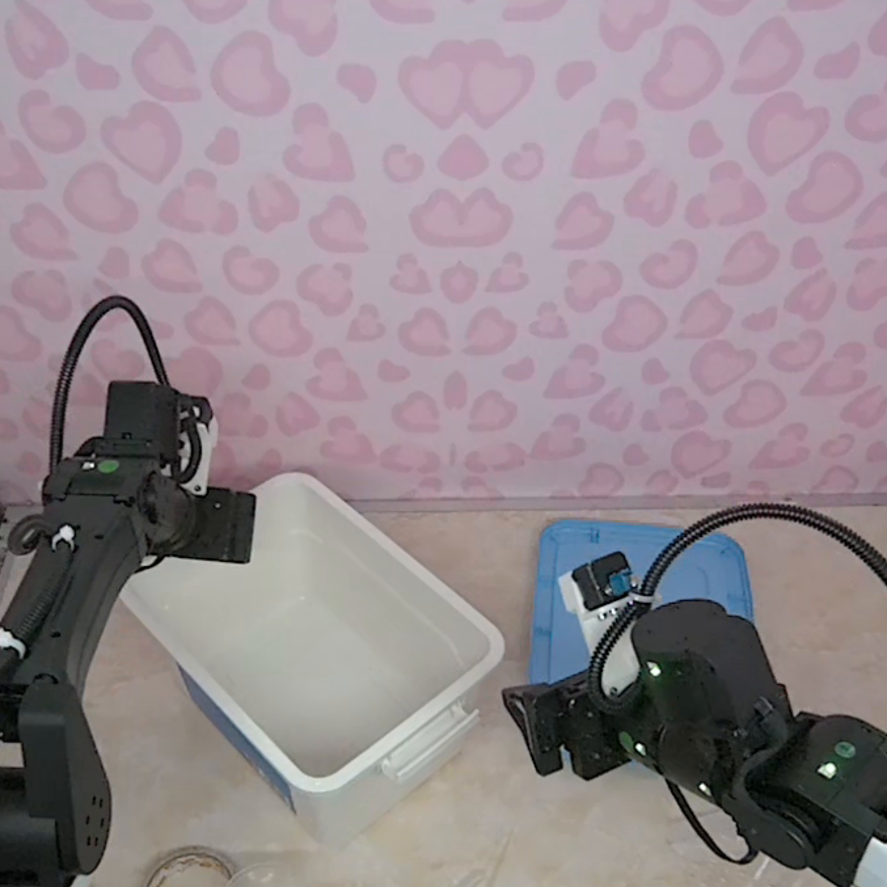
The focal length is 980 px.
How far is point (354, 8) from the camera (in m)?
0.84
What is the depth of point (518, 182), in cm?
95.5
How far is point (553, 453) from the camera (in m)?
1.21
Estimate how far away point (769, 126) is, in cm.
91.5
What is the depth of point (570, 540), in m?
1.20
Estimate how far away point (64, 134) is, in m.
0.91
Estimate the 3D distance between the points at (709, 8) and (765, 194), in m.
0.19
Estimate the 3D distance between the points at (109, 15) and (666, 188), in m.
0.53
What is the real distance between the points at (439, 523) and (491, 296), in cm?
29.1
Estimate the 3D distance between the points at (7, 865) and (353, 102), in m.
0.72
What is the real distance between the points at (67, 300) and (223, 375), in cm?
18.2
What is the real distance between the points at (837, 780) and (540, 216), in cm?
67.0
